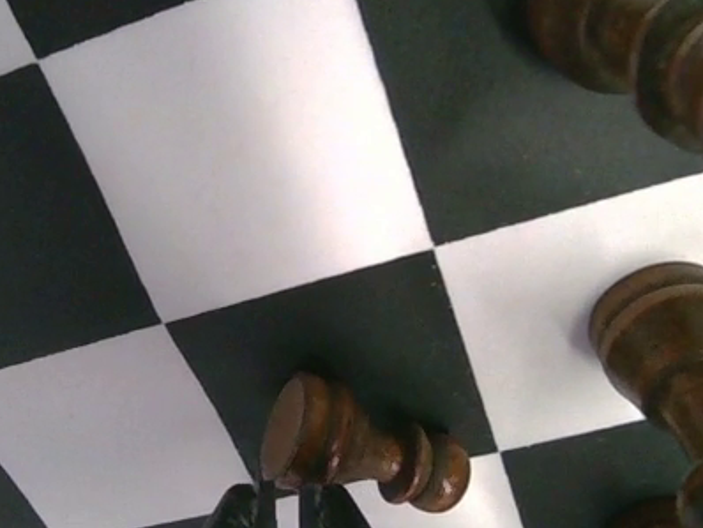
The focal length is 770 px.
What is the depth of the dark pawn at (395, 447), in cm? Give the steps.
Physical size ~ 3.0 cm
Endpoints: (266, 426), (469, 459)
Size in the image = sqrt((469 - 266)**2 + (459 - 426)**2) = 206 px
Depth = focal length * physical size / size in the image = 770 * 3.0 / 206 = 11.2 cm
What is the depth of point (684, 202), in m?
0.091
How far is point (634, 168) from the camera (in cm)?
8.9
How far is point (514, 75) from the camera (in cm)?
8.6
